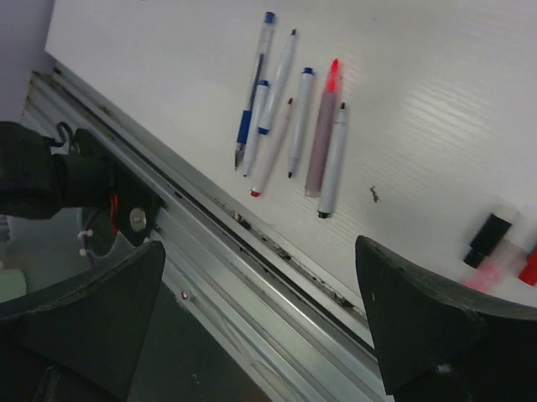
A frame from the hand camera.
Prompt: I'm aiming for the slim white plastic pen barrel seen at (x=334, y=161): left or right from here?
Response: Right.

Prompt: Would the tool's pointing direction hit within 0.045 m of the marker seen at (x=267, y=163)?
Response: No.

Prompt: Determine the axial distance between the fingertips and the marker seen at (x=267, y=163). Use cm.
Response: Approx. 12.8 cm.

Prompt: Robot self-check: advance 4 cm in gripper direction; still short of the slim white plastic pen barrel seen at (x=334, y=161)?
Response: Yes.

